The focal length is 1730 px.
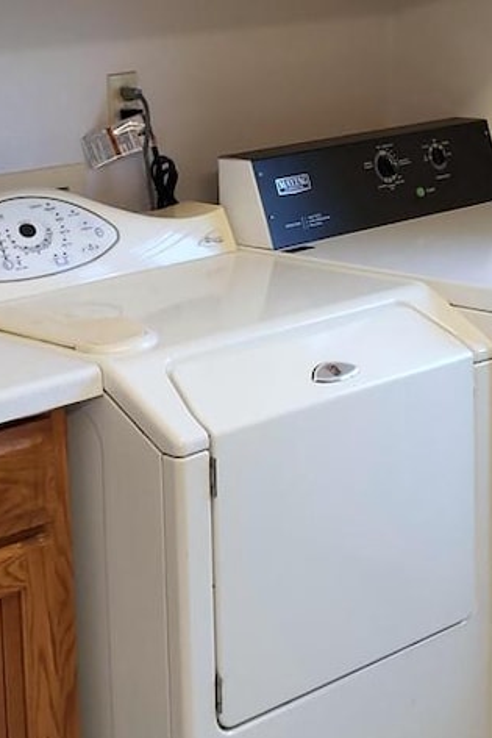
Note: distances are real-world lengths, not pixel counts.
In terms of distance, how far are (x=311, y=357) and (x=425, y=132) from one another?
36.7 inches

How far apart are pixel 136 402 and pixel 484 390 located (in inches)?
24.2

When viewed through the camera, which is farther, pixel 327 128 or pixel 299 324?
pixel 327 128

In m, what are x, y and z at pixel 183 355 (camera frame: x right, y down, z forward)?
(-0.08, -0.02, 2.26)

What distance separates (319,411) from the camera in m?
2.29

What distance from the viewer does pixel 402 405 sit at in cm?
241

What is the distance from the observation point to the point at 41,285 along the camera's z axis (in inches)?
104

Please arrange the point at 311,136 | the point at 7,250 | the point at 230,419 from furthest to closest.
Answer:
the point at 311,136
the point at 7,250
the point at 230,419

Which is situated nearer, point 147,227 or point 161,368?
point 161,368

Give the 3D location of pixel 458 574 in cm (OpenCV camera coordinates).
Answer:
(31, 30, 254)

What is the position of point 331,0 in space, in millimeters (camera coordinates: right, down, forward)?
(164, -703, 3301)

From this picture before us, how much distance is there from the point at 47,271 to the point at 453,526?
0.73 m

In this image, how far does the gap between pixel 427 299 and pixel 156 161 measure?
646 millimetres

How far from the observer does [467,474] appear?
2.53m

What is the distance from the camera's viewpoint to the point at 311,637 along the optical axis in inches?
91.1

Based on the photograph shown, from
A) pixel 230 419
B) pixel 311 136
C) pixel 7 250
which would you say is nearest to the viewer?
pixel 230 419

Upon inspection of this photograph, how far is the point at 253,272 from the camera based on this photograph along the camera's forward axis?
2.73 meters

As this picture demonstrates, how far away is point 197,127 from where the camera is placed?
3.11m

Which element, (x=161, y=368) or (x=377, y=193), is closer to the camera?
(x=161, y=368)

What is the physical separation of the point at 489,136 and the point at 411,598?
1.14m

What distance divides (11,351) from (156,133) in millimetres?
859

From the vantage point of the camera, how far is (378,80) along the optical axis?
344 centimetres

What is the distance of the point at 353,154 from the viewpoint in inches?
119
